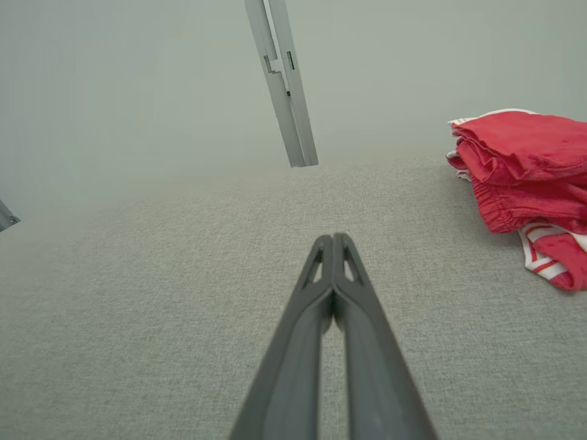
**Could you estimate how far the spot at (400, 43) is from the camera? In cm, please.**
58.5 cm

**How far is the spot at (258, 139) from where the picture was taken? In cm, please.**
76.9 cm

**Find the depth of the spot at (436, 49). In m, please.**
0.579 m

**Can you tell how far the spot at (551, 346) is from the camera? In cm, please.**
15.9 cm

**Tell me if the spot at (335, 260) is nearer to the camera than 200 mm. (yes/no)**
Yes

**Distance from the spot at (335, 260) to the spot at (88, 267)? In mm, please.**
353 mm

